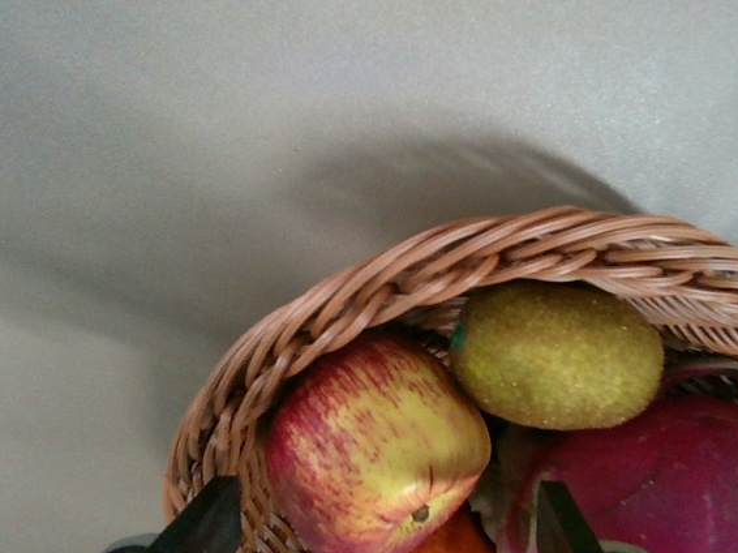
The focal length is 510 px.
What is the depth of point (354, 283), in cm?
12.9
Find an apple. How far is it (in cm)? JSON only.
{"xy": [378, 446], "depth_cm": 13.7}
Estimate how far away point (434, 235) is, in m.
0.13
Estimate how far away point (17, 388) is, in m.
0.21
